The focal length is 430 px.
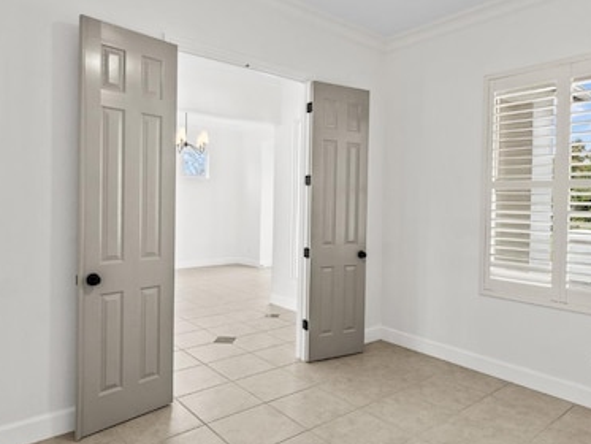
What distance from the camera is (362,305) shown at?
4.19m

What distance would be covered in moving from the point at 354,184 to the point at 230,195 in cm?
581

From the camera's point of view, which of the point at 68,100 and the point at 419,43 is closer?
the point at 68,100

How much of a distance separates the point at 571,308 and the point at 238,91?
4.93m

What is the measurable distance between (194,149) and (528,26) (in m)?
6.72

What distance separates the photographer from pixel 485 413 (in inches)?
117

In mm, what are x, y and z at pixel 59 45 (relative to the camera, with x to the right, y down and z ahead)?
(-1383, -1041, 2560)

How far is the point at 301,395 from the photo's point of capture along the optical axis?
3.25 m

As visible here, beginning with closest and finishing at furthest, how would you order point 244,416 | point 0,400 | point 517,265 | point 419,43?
point 0,400
point 244,416
point 517,265
point 419,43

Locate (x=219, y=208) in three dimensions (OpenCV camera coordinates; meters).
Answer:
(-1.63, -0.30, 9.45)

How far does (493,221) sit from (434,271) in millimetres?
738

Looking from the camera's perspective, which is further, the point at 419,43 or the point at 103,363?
the point at 419,43

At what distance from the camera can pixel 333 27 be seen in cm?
398

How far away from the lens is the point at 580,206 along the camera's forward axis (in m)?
3.06

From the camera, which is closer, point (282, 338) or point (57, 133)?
point (57, 133)

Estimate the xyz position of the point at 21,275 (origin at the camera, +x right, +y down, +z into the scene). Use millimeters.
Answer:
(-1542, 296, 2503)

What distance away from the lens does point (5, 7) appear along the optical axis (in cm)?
240

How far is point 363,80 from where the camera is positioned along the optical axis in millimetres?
4298

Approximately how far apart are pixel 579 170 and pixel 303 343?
2.60 m

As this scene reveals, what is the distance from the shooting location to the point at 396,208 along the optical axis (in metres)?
4.36

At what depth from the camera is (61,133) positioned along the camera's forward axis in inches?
102

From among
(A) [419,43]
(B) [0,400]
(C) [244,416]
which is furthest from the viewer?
(A) [419,43]

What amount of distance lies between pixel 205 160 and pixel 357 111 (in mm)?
5681
